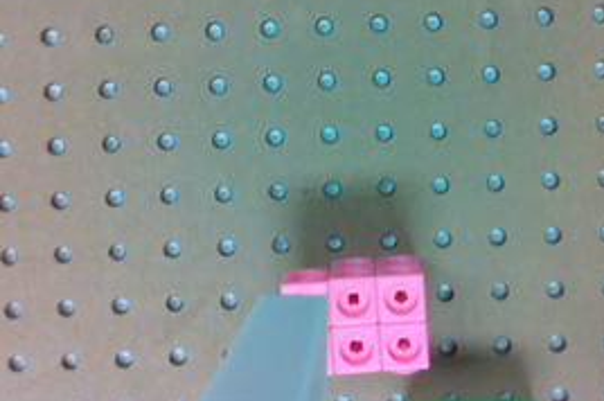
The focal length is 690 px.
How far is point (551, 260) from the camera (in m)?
0.31
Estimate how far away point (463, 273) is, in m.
0.31
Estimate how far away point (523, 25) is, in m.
0.31
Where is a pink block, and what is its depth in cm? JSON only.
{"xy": [400, 273], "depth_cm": 28.0}
